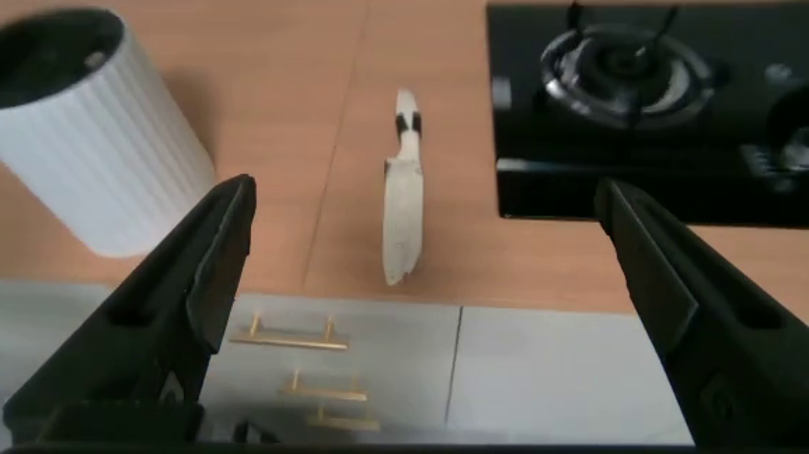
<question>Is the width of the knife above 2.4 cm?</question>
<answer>yes</answer>
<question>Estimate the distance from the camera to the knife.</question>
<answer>approximately 49.4 cm</answer>
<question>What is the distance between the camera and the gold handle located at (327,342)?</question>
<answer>approximately 54.9 cm</answer>
